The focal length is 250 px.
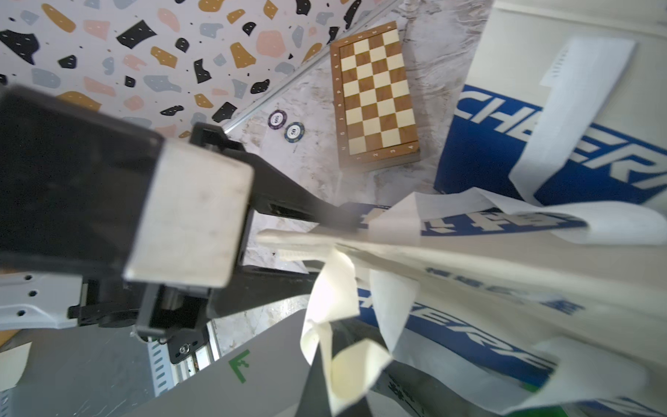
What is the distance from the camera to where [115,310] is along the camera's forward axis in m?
0.32

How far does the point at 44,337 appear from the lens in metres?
0.50

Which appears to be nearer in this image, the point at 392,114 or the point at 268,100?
the point at 392,114

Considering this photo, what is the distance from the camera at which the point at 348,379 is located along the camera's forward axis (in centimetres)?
7.0

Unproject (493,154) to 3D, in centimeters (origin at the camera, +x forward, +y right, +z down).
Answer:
(21.0, 13.7, -4.3)

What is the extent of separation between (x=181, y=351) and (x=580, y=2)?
1.800 ft

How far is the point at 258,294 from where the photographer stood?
124mm

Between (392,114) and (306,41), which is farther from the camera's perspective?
(306,41)

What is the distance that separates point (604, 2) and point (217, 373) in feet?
0.96

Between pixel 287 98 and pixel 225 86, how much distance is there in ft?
0.49

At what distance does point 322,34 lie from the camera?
53.5 centimetres

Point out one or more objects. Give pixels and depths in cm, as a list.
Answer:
- chessboard [375, 96]: 39.1 cm
- held receipt [348, 371]: 7.3 cm

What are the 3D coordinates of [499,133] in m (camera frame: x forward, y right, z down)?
(0.194, 0.131, -0.055)

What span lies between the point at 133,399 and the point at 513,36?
0.64 meters

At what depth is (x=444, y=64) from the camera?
40.3cm

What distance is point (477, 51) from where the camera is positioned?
16.4 centimetres

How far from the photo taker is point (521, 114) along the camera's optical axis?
0.17 metres

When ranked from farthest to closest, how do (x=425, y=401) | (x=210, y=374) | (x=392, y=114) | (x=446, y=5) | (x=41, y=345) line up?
1. (x=41, y=345)
2. (x=446, y=5)
3. (x=392, y=114)
4. (x=425, y=401)
5. (x=210, y=374)
